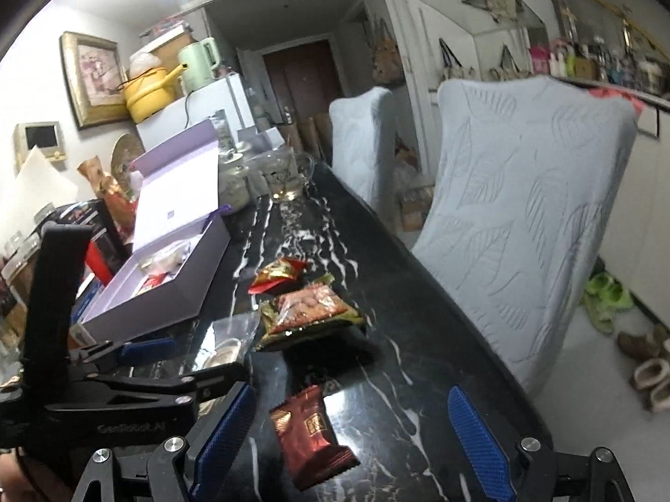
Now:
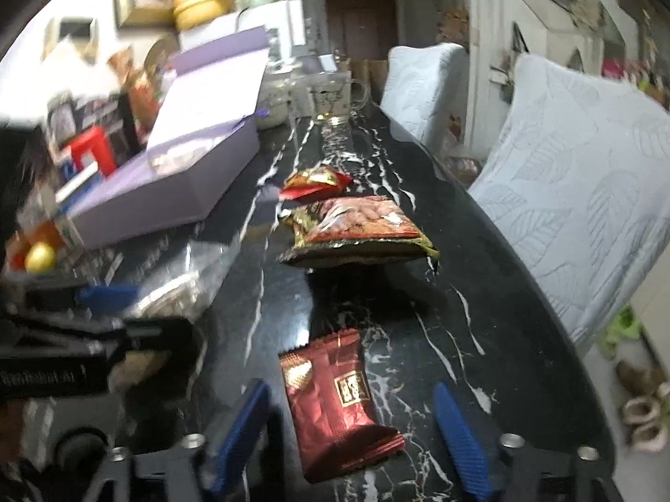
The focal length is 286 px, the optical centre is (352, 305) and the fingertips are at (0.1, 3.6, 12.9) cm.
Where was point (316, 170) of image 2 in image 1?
[274, 263]
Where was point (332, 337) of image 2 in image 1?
[301, 394]
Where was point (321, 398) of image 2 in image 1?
[297, 434]
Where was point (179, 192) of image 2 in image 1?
[172, 297]
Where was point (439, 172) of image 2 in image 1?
[382, 231]
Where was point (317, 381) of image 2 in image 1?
[294, 424]
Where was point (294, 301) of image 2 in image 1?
[275, 372]
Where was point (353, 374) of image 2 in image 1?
[315, 415]
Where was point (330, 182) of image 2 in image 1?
[285, 275]
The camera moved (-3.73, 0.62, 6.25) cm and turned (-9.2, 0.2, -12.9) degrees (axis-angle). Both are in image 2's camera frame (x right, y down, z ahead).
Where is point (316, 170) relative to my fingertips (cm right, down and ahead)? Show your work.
In image 1: (274, 263)
Lens distortion: small
Corrected for the turn = (274, 263) rotated by (9.2, -0.2, 12.9) degrees = (287, 197)
Disparity in x = 287 - 316 = -29 px
Pixels from centre = 287 - 352 = -65 px
Depth = (focal length * move right - pixels from centre * move ahead) / disparity = (286 * (-3.73) - (-65) * 6.25) / (-29) = (-1066.78 - (-406.25)) / (-29) = -660.53 / (-29) = 22.8 cm
Right of the camera: about -3.1 cm
Down from the camera: about -11.7 cm
From the fingertips = (right, down, depth) - fingertips = (-3.1, -11.7, 22.8) - (0.1, 3.6, 12.9) = (-3.2, -15.3, 9.9) cm
Between the fingers? no
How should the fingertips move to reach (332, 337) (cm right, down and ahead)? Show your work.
In image 1: (301, 394)
Lens distortion: too large to triangulate
Depth by eye: about 14.2 cm
Right of the camera = (x - centre x) * depth / focal length = (332 - 352) * 14.2 / 286 = -1.0 cm
Down from the camera = (y - centre y) * depth / focal length = (337 - 305) * 14.2 / 286 = 1.6 cm
From the fingertips = (right, down, depth) - fingertips = (-1.0, 1.6, 14.2) - (0.1, 3.6, 12.9) = (-1.1, -2.0, 1.3) cm
Between the fingers? no
